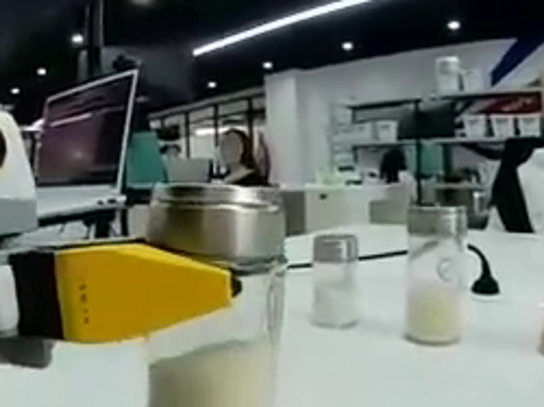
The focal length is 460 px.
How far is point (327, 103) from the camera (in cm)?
572.8
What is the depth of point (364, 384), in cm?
31.9
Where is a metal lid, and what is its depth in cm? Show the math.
Location: (223, 223)
Edges: (148, 218), (284, 228)
Size in the image = √((284 − 148)² + (228 − 218)²) = 136 px
Real size ≈ 4.1 cm
Depth = focal length × real size / size in the image = 460 × 4.1 / 136 = 13.9 cm
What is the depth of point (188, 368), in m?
0.130
